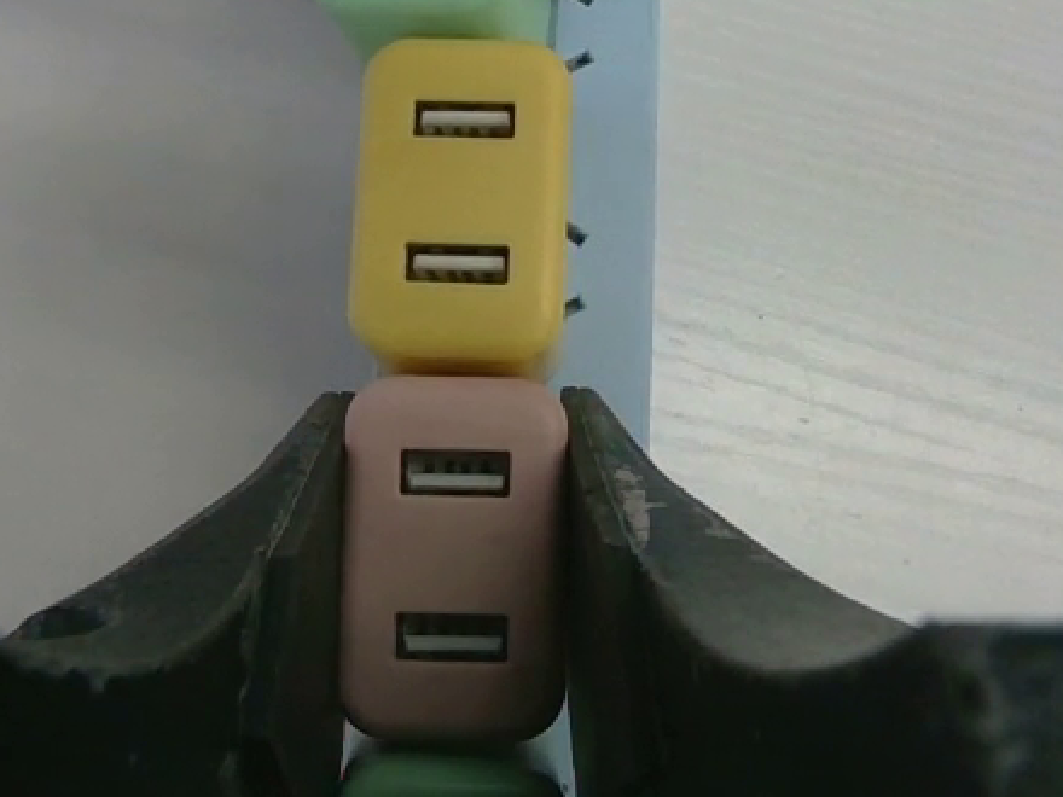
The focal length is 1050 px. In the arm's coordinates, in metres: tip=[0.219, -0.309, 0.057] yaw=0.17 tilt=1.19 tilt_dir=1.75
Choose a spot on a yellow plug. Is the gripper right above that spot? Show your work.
Yellow plug: at (460, 259)
Where the gripper would land: (459, 411)
Gap right in the picture ≈ 0.002 m
Gap up in the picture ≈ 0.012 m
Picture right, in the arm's axes = (cos(yaw), sin(yaw)) = (cos(0.17), sin(0.17)) = (0.986, 0.169)
Picture up, in the arm's axes = (-sin(yaw), cos(yaw)) = (-0.169, 0.986)
Move = gap right × picture right + gap up × picture up = 0.002 × (0.986, 0.169) + 0.012 × (-0.169, 0.986) = (0.000, 0.012) m
New position = tip + move = (0.219, -0.309) + (0.000, 0.012) = (0.219, -0.297) m
Distance to move = √(0.000² + 0.012²) = 0.012 m
Lined up (within 0.02 m)? 0.012 < 0.02, so yes
